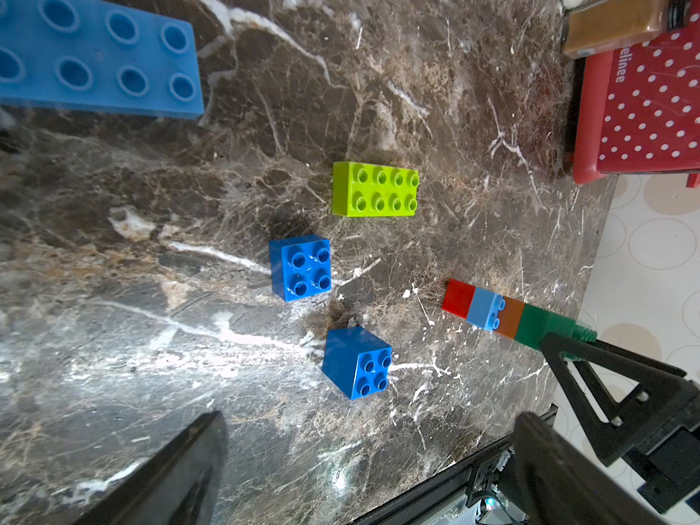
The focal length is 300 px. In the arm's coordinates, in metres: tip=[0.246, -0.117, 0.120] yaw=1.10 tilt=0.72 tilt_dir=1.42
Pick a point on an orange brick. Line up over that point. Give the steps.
Orange brick: at (512, 313)
Going straight down, the gripper lands at: (247, 312)
Error right in the image ≈ 0.198 m
Error up in the image ≈ -0.035 m
Image right, in the arm's axes = (cos(yaw), sin(yaw)) = (cos(1.10), sin(1.10)) = (0.454, 0.891)
Image up, in the arm's axes = (-sin(yaw), cos(yaw)) = (-0.891, 0.454)
Move = error right * image right + error up * image up = 0.198 * (0.454, 0.891) + (-0.035) * (-0.891, 0.454) = (0.121, 0.161) m
Target = tip + move = (0.246, -0.117) + (0.121, 0.161) = (0.367, 0.044) m
Length of the move = sqrt(0.121^2 + 0.161^2) = 0.201 m
Lined up before the move (within 0.02 m)? 0.201 >= 0.02, so no
